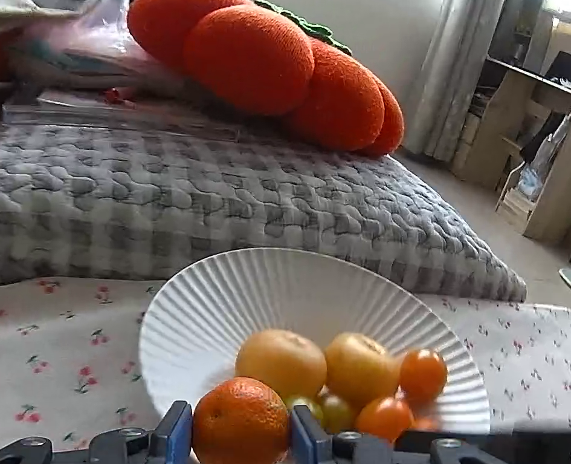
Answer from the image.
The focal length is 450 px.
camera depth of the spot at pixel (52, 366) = 9.2 inches.
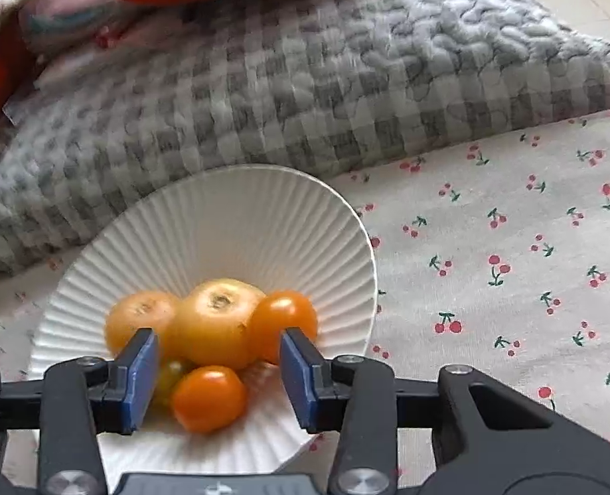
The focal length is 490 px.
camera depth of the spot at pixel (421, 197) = 11.5 inches.
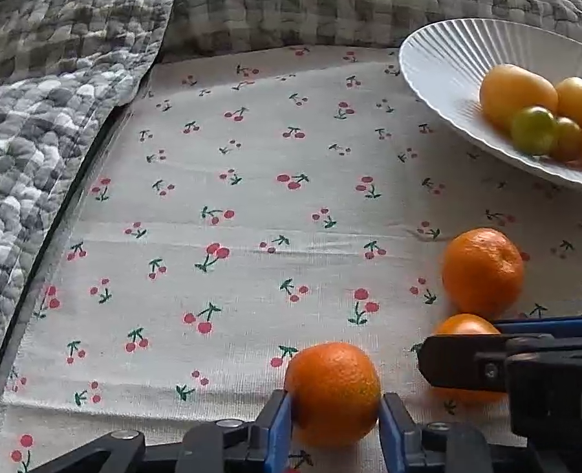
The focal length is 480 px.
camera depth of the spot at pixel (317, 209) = 9.9 inches.
